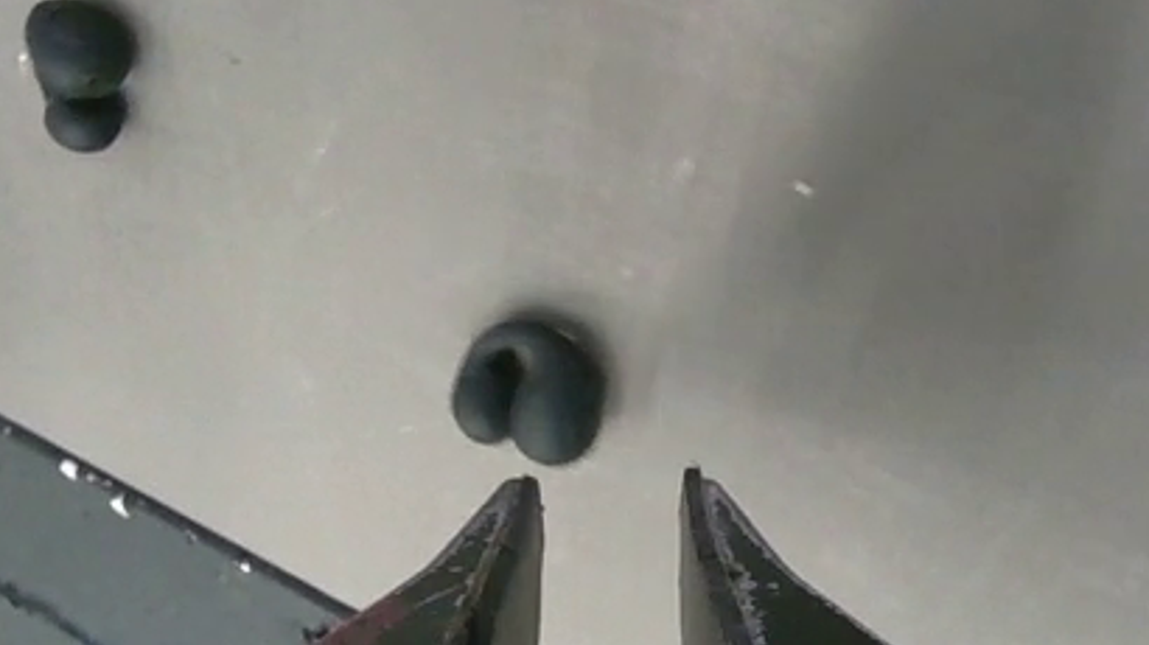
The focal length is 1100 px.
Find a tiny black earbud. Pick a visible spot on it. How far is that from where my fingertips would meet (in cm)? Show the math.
Where the fingertips would meet: pixel (611, 506), depth ≈ 14.9 cm
Tiny black earbud: pixel (531, 388), depth ≈ 17.6 cm
Ahead = object depth - fingertip depth = 17.6 - 14.9 = 2.7 cm
Right of the fingertips ≈ -1.3 cm
Down from the fingertips ≈ -1.5 cm
Straight-line distance = √(ahead² + right² + down²) = √(2.7² + (-1.3)² + (-1.5)²) = 3.4 cm
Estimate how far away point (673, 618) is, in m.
0.197
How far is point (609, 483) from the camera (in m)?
0.188
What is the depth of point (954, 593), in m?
0.167
